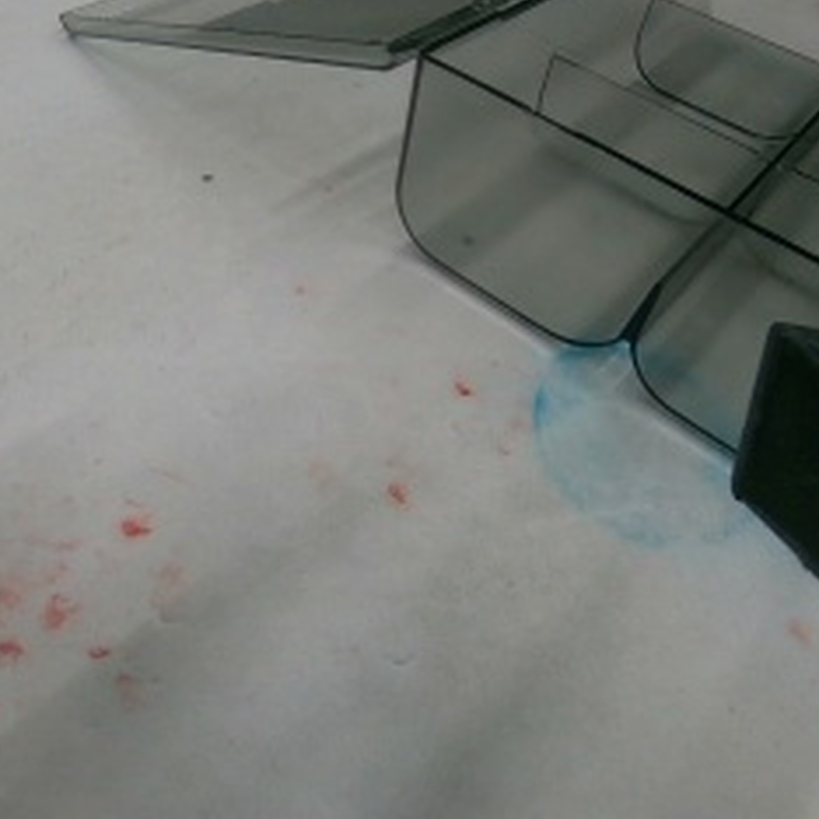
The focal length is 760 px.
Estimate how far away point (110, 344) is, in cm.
15.2
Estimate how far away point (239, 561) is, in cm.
12.6
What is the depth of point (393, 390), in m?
0.152
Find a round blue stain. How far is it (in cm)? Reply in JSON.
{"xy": [635, 467], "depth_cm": 14.6}
